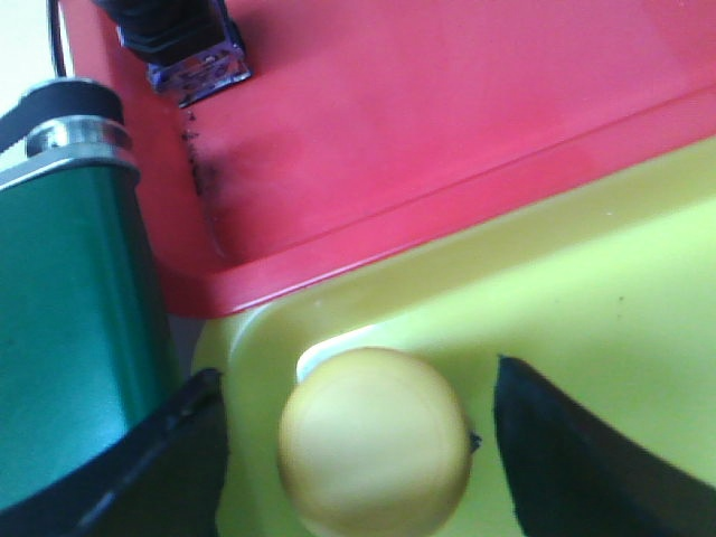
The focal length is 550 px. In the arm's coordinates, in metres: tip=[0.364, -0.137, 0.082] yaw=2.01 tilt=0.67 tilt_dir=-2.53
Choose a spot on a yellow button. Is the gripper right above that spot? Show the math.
Yellow button: pixel (376, 441)
Spot straight below the gripper: (368, 406)
Gap right in the image ≈ 0.002 m
Gap up in the image ≈ -0.007 m
Image right, in the arm's axes = (cos(yaw), sin(yaw)) = (cos(2.01), sin(2.01)) = (-0.425, 0.905)
Image up, in the arm's axes = (-sin(yaw), cos(yaw)) = (-0.905, -0.425)
Move = gap right × image right + gap up × image up = 0.002 × (-0.425, 0.905) + (-0.007) × (-0.905, -0.425) = (0.005, 0.005) m
Goal = tip + move = (0.364, -0.137) + (0.005, 0.005) = (0.369, -0.132) m
Length of the move = √(0.005² + 0.005²) = 0.007 m
Lined up (within 0.02 m)? 0.007 < 0.02, so yes
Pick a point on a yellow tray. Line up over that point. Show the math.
Yellow tray: pixel (582, 336)
Spot straight below the gripper: (368, 406)
Gap right in the image ≈ 0.062 m
Gap up in the image ≈ 0.023 m
Image right, in the arm's axes = (cos(yaw), sin(yaw)) = (cos(2.01), sin(2.01)) = (-0.425, 0.905)
Image up, in the arm's axes = (-sin(yaw), cos(yaw)) = (-0.905, -0.425)
Move = gap right × image right + gap up × image up = 0.062 × (-0.425, 0.905) + 0.023 × (-0.905, -0.425) = (-0.047, 0.046) m
Goal = tip + move = (0.364, -0.137) + (-0.047, 0.046) = (0.317, -0.091) m
Length of the move = √((-0.047)² + 0.046²) = 0.066 m
Lined up to begin with (within 0.02 m)? 0.066 ≥ 0.02, so no
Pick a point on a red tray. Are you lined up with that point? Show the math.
Red tray: pixel (448, 124)
Spot straight below the gripper: (368, 406)
Gap right in the image ≈ 0.024 m
Gap up in the image ≈ 0.103 m
Image right, in the arm's axes = (cos(yaw), sin(yaw)) = (cos(2.01), sin(2.01)) = (-0.425, 0.905)
Image up, in the arm's axes = (-sin(yaw), cos(yaw)) = (-0.905, -0.425)
Move = gap right × image right + gap up × image up = 0.024 × (-0.425, 0.905) + 0.103 × (-0.905, -0.425) = (-0.103, -0.022) m
Goal = tip + move = (0.364, -0.137) + (-0.103, -0.022) = (0.261, -0.159) m
Length of the move = √((-0.103)² + (-0.022)²) = 0.105 m
Lined up (within 0.02 m)? 0.105 ≥ 0.02, so no
